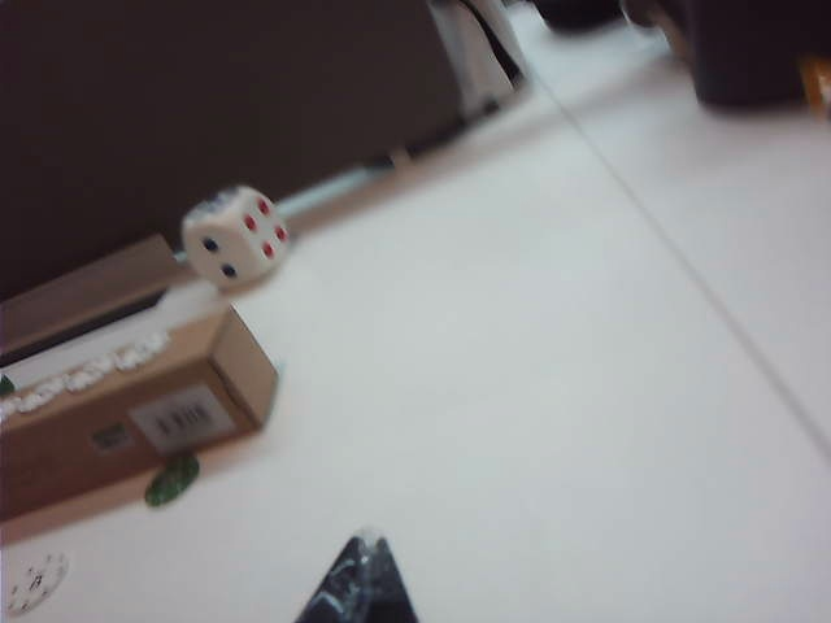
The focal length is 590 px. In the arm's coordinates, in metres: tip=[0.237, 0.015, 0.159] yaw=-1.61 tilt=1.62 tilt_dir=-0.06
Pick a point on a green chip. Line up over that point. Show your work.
Green chip: pixel (179, 473)
Where the gripper would land: below the picture
Error right in the picture ≈ -0.230 m
Error up in the picture ≈ 0.226 m
Picture right, in the arm's axes = (cos(yaw), sin(yaw)) = (cos(-1.61), sin(-1.61)) = (-0.039, -0.999)
Picture up, in the arm's axes = (-sin(yaw), cos(yaw)) = (0.999, -0.039)
Move = error right · picture right + error up · picture up = -0.230 · (-0.039, -0.999) + 0.226 · (0.999, -0.039) = (0.235, 0.221) m
Goal = tip + move = (0.237, 0.015) + (0.235, 0.221) = (0.472, 0.236) m
Length of the move = √(0.235² + 0.221²) = 0.323 m
Lined up before the move (within 0.02 m)? 0.323 ≥ 0.02, so no
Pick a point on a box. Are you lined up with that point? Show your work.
Box: pixel (203, 392)
Where the gripper would land: below the picture
Error right in the picture ≈ -0.191 m
Error up in the picture ≈ 0.244 m
Picture right, in the arm's axes = (cos(yaw), sin(yaw)) = (cos(-1.61), sin(-1.61)) = (-0.039, -0.999)
Picture up, in the arm's axes = (-sin(yaw), cos(yaw)) = (0.999, -0.039)
Move = error right · picture right + error up · picture up = -0.191 · (-0.039, -0.999) + 0.244 · (0.999, -0.039) = (0.251, 0.181) m
Goal = tip + move = (0.237, 0.015) + (0.251, 0.181) = (0.488, 0.196) m
Length of the move = √(0.251² + 0.181²) = 0.309 m
Lined up (within 0.02 m)? 0.309 ≥ 0.02, so no
